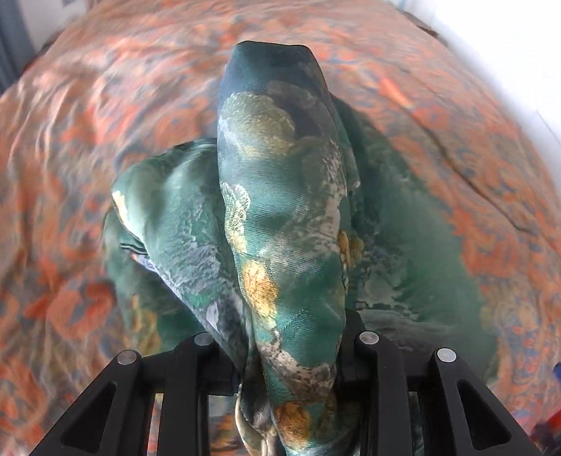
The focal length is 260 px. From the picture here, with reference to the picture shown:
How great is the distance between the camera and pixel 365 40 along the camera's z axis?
0.56 meters

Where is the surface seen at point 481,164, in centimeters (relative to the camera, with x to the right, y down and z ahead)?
(37.9, -11.8, 37.5)

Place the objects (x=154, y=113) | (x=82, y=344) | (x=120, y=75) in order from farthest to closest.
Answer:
(x=120, y=75), (x=154, y=113), (x=82, y=344)

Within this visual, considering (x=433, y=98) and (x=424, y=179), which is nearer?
(x=424, y=179)

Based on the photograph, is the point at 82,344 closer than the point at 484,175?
Yes

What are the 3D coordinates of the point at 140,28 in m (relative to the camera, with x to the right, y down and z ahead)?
(-0.438, -0.621, 0.545)

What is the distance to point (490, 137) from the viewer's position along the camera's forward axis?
406mm

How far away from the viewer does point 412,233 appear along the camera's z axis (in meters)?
0.26

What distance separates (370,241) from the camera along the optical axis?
0.26 meters

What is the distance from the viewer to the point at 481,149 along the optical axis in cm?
39.0

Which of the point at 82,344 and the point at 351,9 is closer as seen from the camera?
the point at 82,344

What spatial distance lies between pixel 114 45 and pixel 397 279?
0.85 metres

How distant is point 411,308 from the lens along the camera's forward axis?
23.2 centimetres

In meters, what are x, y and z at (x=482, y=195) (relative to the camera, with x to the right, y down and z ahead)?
(0.333, -0.053, 0.335)

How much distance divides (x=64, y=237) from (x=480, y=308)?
20.07 inches

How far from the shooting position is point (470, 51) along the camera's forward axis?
113.2cm

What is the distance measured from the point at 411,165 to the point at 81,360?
485 mm

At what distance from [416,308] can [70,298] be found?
0.37 m

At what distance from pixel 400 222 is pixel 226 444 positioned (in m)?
0.28

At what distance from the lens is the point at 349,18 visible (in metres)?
0.66

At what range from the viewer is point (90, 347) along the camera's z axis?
0.634 ft

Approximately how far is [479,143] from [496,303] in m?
0.33

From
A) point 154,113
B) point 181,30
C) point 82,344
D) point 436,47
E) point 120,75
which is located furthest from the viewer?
point 436,47
